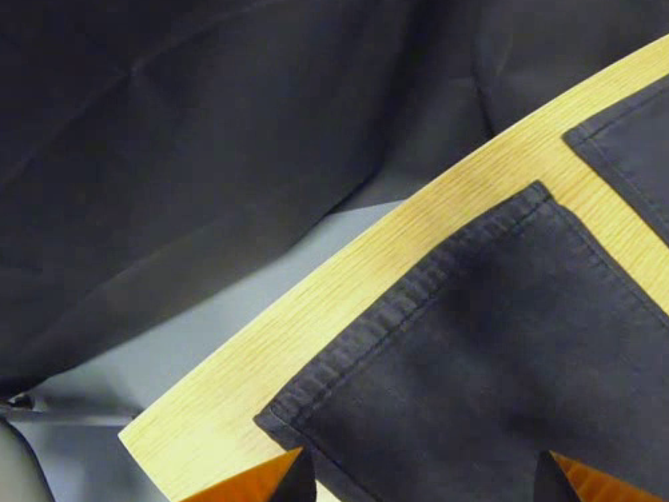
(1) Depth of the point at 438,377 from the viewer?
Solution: Around 22.1cm.
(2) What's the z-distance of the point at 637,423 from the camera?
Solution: Roughly 18.9cm.
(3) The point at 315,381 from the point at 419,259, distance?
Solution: The distance is about 9.9cm.
